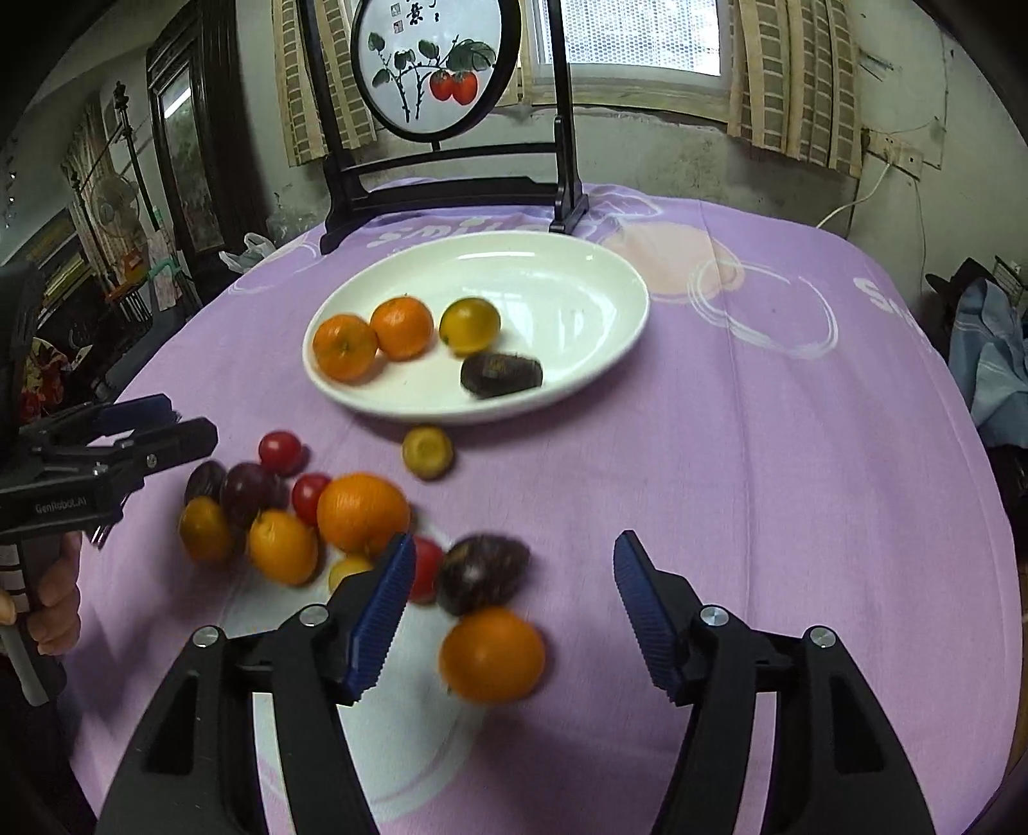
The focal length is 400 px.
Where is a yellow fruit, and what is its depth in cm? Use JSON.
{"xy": [469, 325], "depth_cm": 24.5}
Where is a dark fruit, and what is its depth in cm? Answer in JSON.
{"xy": [483, 569], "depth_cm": 13.6}
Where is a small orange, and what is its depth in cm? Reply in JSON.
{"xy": [401, 323], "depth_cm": 24.9}
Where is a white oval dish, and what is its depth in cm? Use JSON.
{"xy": [572, 306], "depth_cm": 29.8}
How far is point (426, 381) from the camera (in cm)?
25.2
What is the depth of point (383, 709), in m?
0.13
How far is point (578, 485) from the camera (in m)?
0.20
